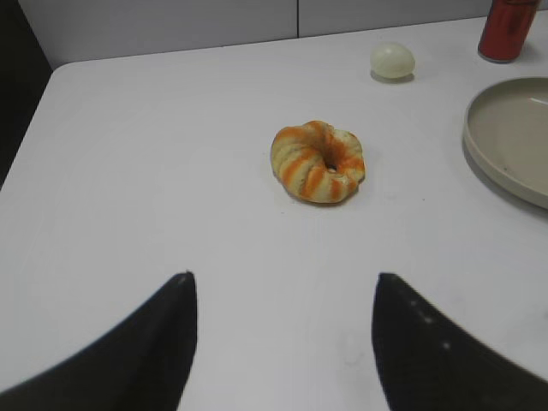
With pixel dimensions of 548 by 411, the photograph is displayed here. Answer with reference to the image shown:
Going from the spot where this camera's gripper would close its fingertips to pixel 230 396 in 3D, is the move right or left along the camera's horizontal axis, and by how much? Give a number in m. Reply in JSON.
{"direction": "left", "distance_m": 0.037}

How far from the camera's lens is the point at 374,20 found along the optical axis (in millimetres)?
699

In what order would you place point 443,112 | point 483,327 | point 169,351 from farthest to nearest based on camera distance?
point 443,112
point 483,327
point 169,351

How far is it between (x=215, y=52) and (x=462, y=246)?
0.472m

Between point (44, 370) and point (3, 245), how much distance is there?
0.151 meters

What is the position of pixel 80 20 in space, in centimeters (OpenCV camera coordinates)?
(-29.4, -25.9, 63.3)

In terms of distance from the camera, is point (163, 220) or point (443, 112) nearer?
point (163, 220)

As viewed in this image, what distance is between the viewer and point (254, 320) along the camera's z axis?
0.362 meters

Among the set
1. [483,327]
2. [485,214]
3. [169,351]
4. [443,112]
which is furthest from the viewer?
[443,112]

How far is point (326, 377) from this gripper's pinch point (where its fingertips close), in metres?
0.238

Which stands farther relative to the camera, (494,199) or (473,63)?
(473,63)

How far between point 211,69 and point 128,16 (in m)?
0.148

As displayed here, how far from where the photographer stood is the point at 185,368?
0.109 metres

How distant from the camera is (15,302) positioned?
38.2 cm

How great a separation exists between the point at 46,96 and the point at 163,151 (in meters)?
0.228

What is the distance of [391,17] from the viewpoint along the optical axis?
69.9cm

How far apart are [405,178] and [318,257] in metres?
0.149

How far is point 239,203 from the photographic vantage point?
45.6 cm

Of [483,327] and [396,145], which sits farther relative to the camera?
[396,145]

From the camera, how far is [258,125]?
546 millimetres

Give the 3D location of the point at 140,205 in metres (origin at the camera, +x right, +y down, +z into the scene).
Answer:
(-0.147, 0.013, 0.457)

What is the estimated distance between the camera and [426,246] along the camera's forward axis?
0.406 meters

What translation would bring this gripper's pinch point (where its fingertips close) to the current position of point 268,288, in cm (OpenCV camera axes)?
(-1.0, 5.4, 26.2)

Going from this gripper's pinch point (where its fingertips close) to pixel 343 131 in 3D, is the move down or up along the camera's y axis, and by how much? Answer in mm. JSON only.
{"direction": "up", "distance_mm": 101}

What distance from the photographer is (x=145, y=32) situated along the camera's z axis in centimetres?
66.0

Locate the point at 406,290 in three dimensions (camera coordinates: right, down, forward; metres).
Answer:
(0.032, 0.024, 0.105)

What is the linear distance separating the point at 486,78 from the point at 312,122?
309 millimetres
